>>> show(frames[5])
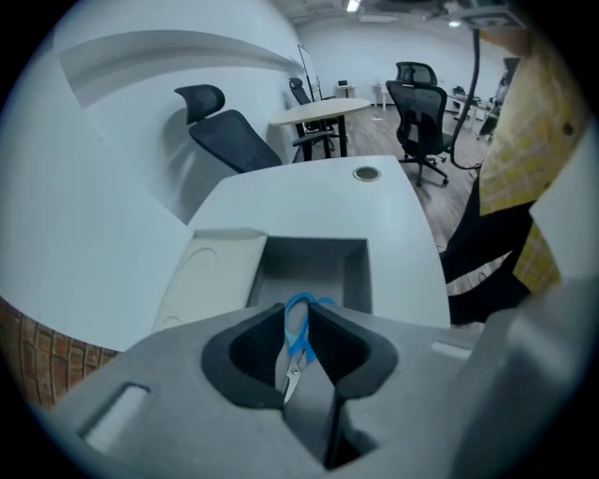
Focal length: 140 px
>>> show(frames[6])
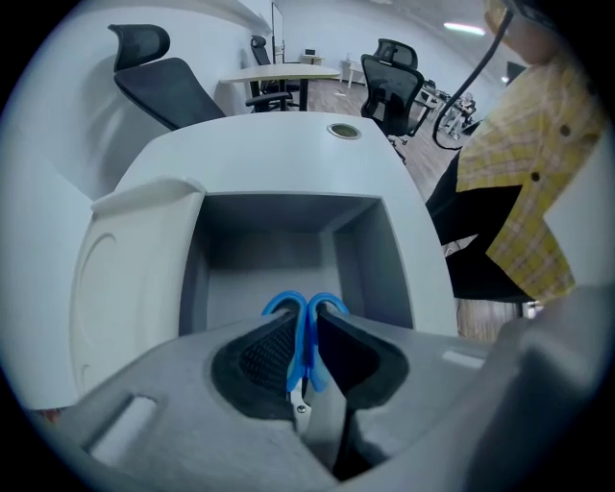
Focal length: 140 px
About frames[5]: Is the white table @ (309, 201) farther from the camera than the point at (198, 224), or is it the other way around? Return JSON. {"estimate": "point at (198, 224)"}
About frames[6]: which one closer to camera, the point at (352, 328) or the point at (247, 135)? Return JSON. {"estimate": "point at (352, 328)"}
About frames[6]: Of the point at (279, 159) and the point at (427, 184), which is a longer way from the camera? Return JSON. {"estimate": "point at (427, 184)"}
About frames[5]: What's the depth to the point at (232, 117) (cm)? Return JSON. {"estimate_cm": 59}
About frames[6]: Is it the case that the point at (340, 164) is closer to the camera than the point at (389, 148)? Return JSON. {"estimate": true}
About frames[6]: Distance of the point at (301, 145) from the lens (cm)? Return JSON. {"estimate_cm": 20}
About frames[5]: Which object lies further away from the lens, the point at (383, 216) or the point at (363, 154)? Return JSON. {"estimate": "point at (363, 154)"}
